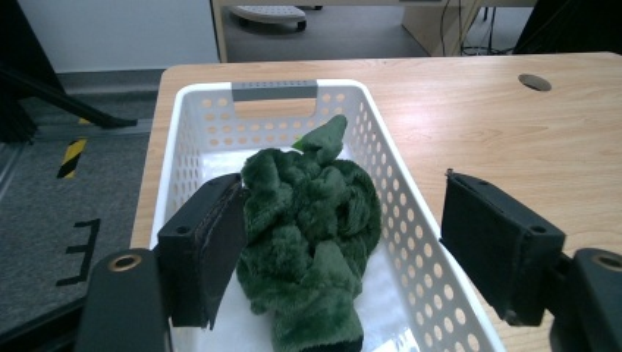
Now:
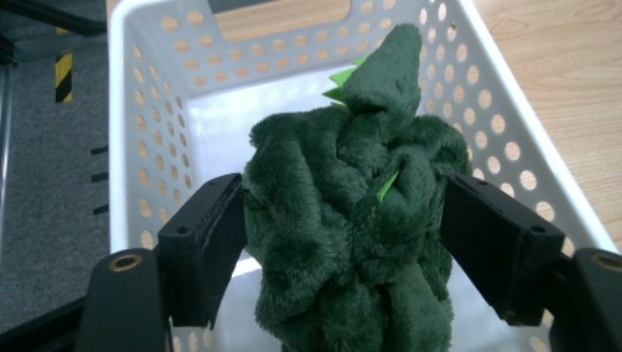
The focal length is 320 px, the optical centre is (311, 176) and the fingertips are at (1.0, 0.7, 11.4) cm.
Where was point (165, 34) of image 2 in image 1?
[202, 108]
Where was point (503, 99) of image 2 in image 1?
[397, 169]
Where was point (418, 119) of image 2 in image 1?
[342, 160]
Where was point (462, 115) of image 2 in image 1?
[381, 183]
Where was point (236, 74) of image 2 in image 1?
[238, 141]
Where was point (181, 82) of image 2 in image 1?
[201, 141]
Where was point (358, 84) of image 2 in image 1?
[309, 137]
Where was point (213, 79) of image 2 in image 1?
[222, 142]
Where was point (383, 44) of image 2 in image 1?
[327, 123]
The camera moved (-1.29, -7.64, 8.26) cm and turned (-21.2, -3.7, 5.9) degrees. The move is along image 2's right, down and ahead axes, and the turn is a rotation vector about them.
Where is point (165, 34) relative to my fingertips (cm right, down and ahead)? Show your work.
In image 1: (202, 108)
Lens distortion: small
Without the rotation = (202, 108) rotated by (21.2, 3.7, -5.9) degrees = (196, -17)
Parallax in y = -17 − 34 = -51 px
Pixels from centre = -17 − 176 = -193 px
Depth = (focal length × move down − pixels from centre × move ahead) ÷ parallax = (320 × (-7.64) − (-193) × 8.26) ÷ (-51) = (-2444.8 − (-1594.18)) ÷ (-51) = -850.62 ÷ (-51) = 16.7 cm
Right of the camera = (x − centre x) × depth ÷ focal length = (165 − 311) × 16.7 ÷ 320 = -7.6 cm
Down from the camera = (y − centre y) × depth ÷ focal length = (34 − 176) × 16.7 ÷ 320 = -7.4 cm
Offset = (right, down, depth) − fingertips = (-7.6, -7.4, 16.7) − (1.0, 0.7, 11.4) = (-8.6, -8.1, 5.3) cm
Between the fingers? no
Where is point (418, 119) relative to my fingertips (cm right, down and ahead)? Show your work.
In image 1: (342, 160)
Lens distortion: small
Without the rotation = (342, 160) rotated by (21.2, 3.7, -5.9) degrees = (359, 28)
Parallax in y = 28 − 119 = -91 px
Pixels from centre = 28 − 176 = -148 px
Depth = (focal length × move down − pixels from centre × move ahead) ÷ parallax = (320 × (-7.64) − (-148) × 8.26) ÷ (-91) = (-2444.8 − (-1222.48)) ÷ (-91) = -1222.32 ÷ (-91) = 13.4 cm
Right of the camera = (x − centre x) × depth ÷ focal length = (418 − 311) × 13.4 ÷ 320 = 4.5 cm
Down from the camera = (y − centre y) × depth ÷ focal length = (119 − 176) × 13.4 ÷ 320 = -2.4 cm
Offset = (right, down, depth) − fingertips = (4.5, -2.4, 13.4) − (1.0, 0.7, 11.4) = (3.5, -3.1, 2.0) cm
Between the fingers? no
